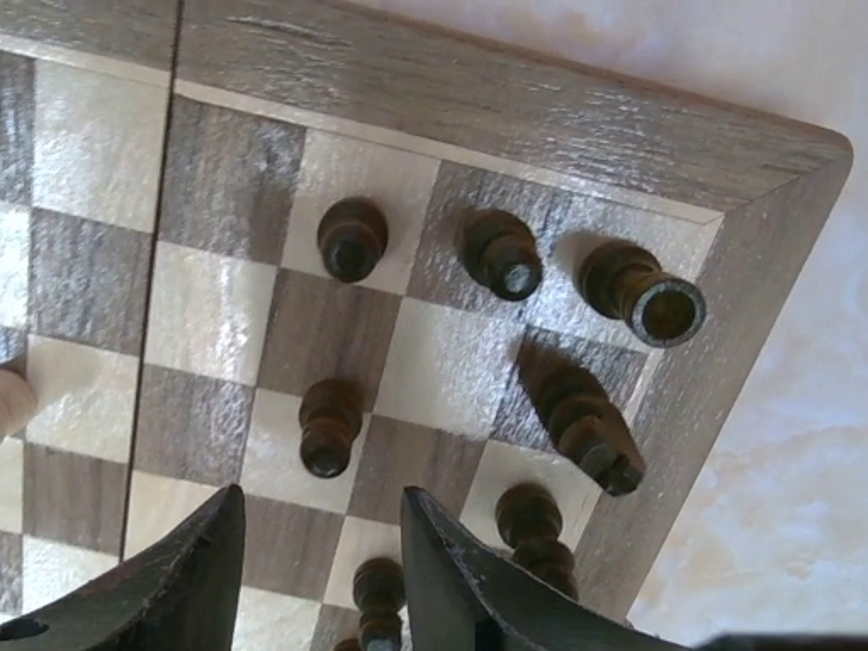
How far is it from the fingertips to the checkered wooden board near <2, 179>? Measure in mm.
From the fingertips, the distance to the checkered wooden board near <2, 179> comes to 103 mm.
tool tip to the dark brown pawn near <330, 415>, distance please
Measure in mm.
The gap from the gripper tips to the dark brown pawn near <330, 415> is around 20 mm.
